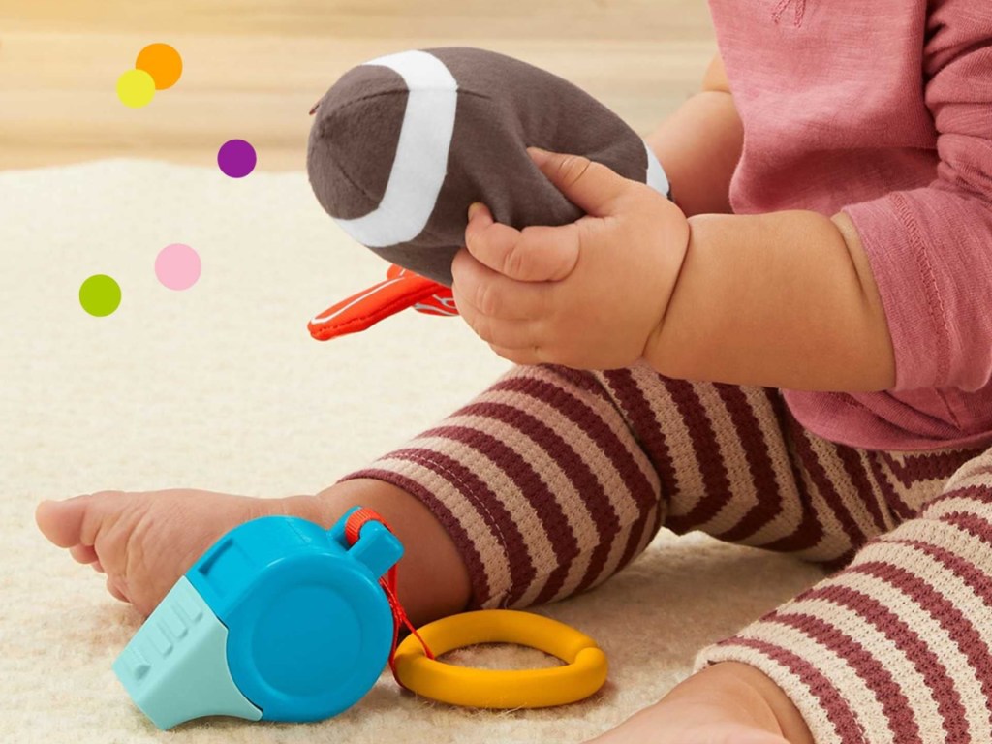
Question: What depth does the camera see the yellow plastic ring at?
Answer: 28.2 inches

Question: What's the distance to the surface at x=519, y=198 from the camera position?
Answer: 26.4 inches

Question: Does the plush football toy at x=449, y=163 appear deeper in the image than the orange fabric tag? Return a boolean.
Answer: False

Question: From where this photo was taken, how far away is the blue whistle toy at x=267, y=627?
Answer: 27.2 inches

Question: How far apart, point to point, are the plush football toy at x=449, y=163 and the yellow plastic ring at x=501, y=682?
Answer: 7.3 inches

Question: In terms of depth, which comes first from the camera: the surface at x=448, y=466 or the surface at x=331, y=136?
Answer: The surface at x=331, y=136

